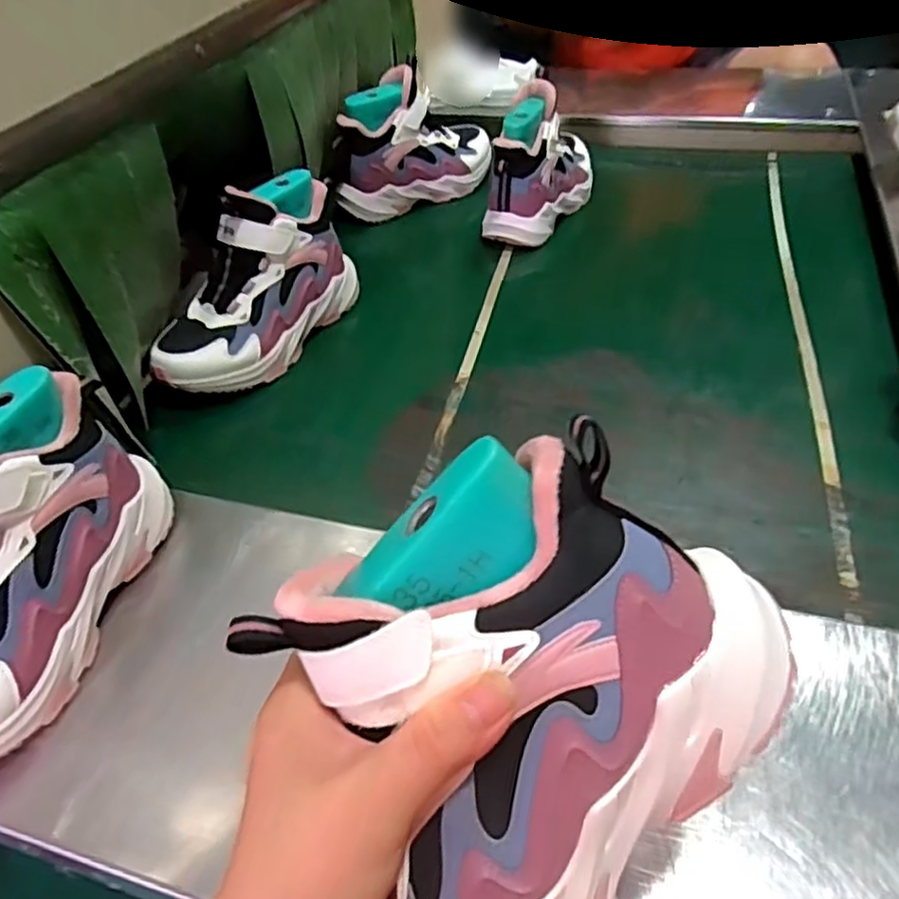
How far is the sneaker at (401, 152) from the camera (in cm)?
86.9
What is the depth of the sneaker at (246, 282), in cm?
64.8
